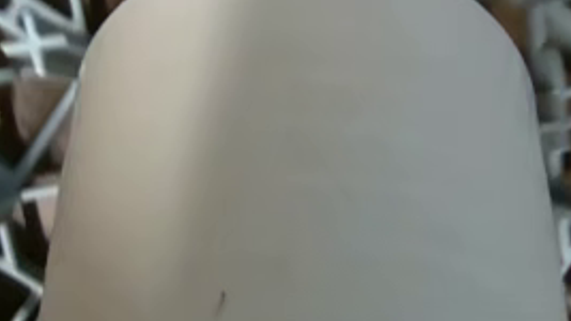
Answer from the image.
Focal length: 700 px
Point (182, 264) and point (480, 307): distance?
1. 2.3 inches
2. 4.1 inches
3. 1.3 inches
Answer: 3
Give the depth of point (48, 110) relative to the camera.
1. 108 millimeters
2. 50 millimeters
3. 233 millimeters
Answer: 3
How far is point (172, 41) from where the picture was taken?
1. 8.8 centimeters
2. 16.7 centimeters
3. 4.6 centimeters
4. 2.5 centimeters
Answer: 1
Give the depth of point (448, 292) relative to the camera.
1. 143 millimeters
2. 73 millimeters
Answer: 2
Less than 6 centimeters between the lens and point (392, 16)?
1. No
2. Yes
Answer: 1
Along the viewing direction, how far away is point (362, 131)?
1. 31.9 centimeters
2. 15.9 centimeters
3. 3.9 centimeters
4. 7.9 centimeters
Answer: 4
